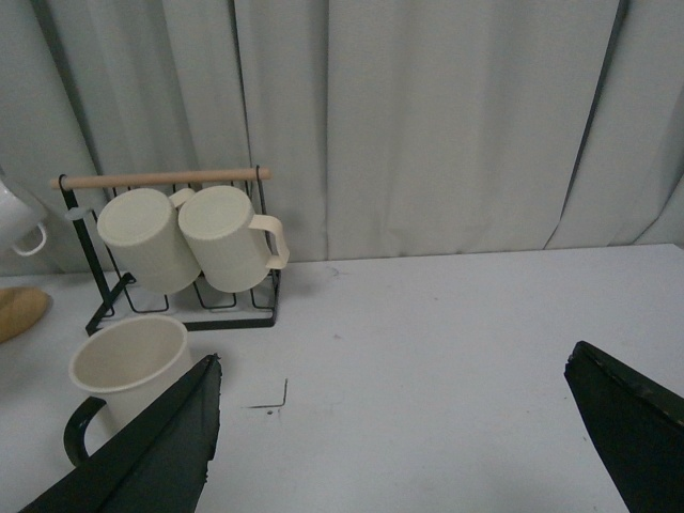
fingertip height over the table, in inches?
10.4 in
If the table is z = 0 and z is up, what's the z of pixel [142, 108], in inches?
9.6 in
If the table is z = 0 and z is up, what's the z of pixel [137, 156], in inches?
7.4 in
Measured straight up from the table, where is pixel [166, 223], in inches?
6.1 in
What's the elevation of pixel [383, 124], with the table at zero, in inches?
8.4 in
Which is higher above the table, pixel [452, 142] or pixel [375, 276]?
Pixel [452, 142]
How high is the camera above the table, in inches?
13.2 in
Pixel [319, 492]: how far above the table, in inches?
0.0 in
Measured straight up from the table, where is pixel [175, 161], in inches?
6.9 in
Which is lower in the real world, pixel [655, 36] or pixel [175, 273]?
Pixel [175, 273]
